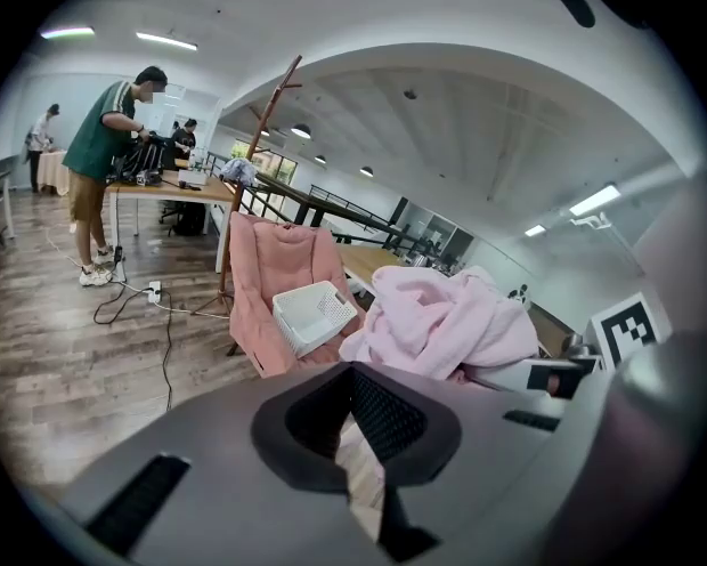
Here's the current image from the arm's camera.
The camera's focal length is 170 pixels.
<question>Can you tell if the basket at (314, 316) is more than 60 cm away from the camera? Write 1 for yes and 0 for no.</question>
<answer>1</answer>
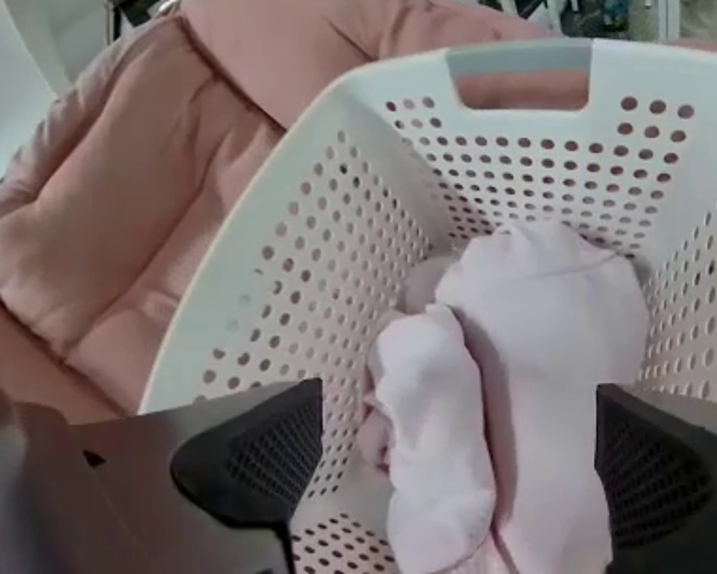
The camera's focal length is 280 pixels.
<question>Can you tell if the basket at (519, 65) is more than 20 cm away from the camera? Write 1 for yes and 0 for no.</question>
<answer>0</answer>
